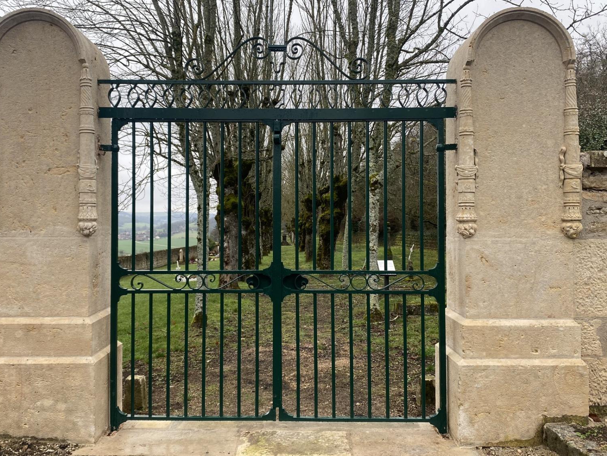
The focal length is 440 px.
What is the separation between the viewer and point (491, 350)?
330 centimetres

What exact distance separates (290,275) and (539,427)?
7.06ft

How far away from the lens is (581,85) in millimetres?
7657

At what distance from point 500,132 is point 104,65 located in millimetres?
3200

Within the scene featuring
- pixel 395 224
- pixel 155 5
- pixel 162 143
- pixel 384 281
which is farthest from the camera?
pixel 395 224

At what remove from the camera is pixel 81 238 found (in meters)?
3.23

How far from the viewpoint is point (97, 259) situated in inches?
133

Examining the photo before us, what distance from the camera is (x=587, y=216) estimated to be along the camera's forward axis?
3391mm

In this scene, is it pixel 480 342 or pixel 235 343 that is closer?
pixel 480 342

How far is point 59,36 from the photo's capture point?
3242 millimetres

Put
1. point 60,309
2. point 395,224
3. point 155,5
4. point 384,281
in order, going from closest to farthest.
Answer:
1. point 60,309
2. point 384,281
3. point 155,5
4. point 395,224

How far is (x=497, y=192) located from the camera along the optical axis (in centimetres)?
333

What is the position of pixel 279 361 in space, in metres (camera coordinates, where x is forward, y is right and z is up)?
(3.56, -0.20, -1.08)

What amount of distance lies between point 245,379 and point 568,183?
4.05 meters

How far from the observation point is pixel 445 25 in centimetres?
671

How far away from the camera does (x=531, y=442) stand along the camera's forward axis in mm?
3283

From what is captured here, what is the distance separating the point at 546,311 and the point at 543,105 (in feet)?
5.01

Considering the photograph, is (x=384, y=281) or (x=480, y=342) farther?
(x=384, y=281)

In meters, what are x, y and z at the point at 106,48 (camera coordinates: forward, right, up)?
(7.03, -3.21, 2.92)

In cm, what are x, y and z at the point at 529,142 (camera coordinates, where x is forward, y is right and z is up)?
(333, 168, 64)

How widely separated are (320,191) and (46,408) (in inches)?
318

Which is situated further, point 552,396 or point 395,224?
point 395,224

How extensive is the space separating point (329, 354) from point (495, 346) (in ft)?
10.9
